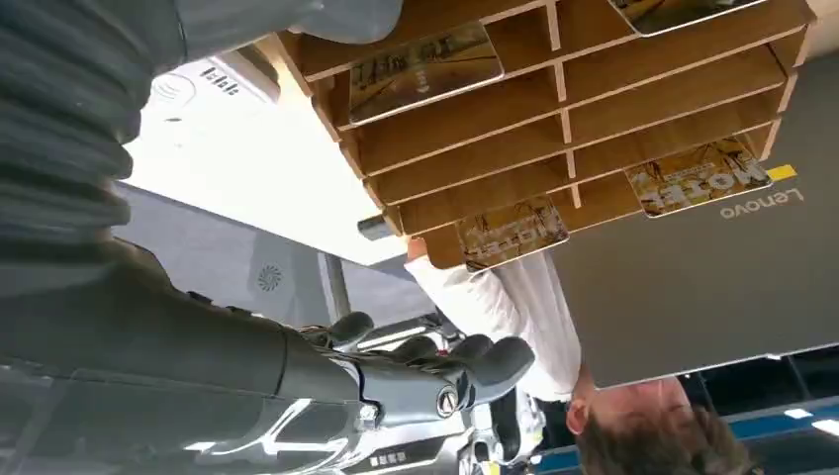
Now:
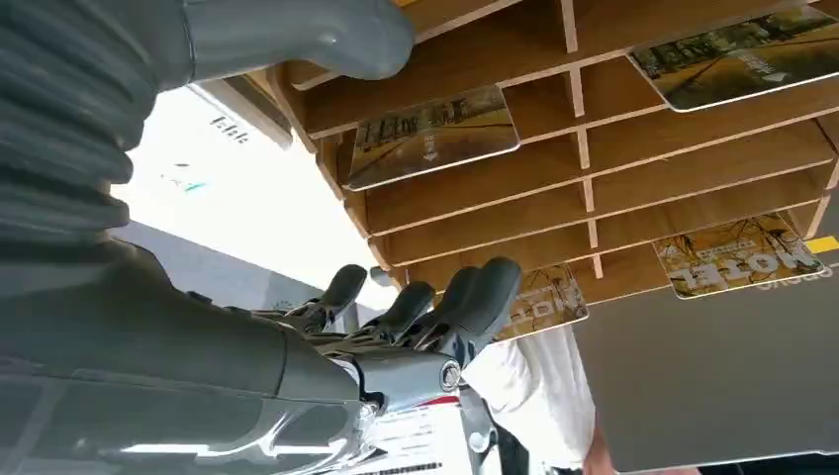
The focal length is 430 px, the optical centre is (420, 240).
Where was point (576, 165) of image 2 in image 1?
[554, 98]
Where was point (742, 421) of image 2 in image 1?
[707, 334]
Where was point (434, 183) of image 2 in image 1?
[423, 123]
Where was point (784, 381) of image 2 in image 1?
[743, 297]
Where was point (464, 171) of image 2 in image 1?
[453, 107]
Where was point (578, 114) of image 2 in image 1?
[555, 48]
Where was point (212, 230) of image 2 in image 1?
[203, 188]
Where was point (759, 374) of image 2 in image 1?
[722, 292]
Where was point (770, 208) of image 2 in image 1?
[729, 132]
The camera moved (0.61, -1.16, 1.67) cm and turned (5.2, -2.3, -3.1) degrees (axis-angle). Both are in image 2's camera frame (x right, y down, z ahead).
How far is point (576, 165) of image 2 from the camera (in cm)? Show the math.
In image 1: (554, 98)
Lens distortion: small
Corrected for the turn = (554, 98) rotated by (-5.2, 2.3, 3.1) degrees = (576, 146)
Parallax in y = 146 − 165 = -19 px
Pixels from centre = 146 − 240 = -94 px
Depth = (focal length × move down − pixels from centre × move ahead) / parallax = (430 × (-1.16) − (-94) × 1.67) / (-19) = (-498.8 − (-156.98)) / (-19) = -341.82 / (-19) = 18.0 cm
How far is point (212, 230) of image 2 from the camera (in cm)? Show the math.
In image 1: (203, 188)
Lens distortion: small
Corrected for the turn = (203, 188) rotated by (-5.2, 2.3, 3.1) degrees = (228, 217)
Parallax in x = 228 − 212 = 16 px
Pixels from centre = 228 − 420 = -192 px
Depth = (focal length × move right − pixels from centre × move ahead) / parallax = (430 × 0.61 − (-192) × 1.67) / 16 = (262.3 − (-320.64)) / 16 = 582.94 / 16 = 36.4 cm
